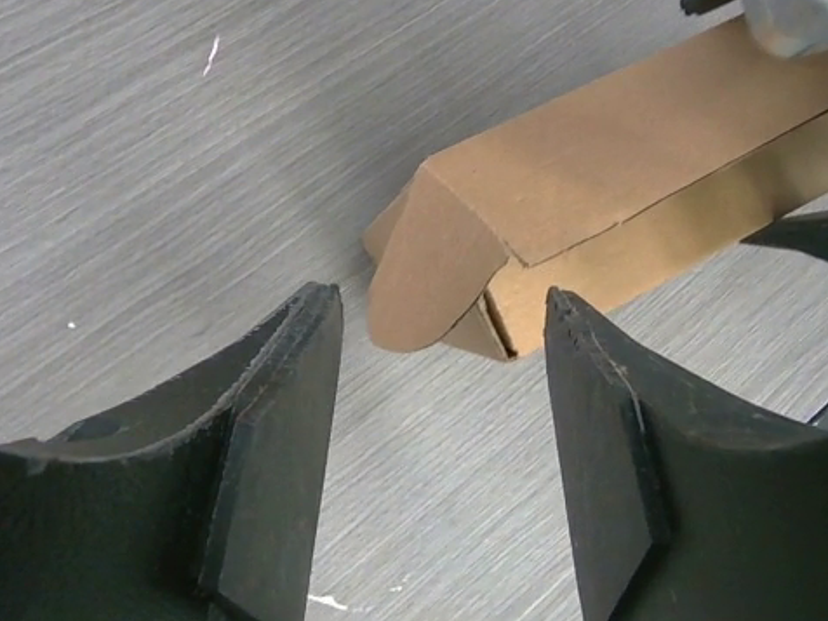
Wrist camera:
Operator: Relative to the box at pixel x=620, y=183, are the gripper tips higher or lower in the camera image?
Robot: Lower.
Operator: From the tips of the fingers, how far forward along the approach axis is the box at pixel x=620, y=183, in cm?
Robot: 4.1cm.
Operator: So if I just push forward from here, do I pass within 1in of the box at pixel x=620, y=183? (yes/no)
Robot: No.
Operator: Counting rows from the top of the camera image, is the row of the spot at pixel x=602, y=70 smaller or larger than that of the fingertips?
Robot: Smaller.
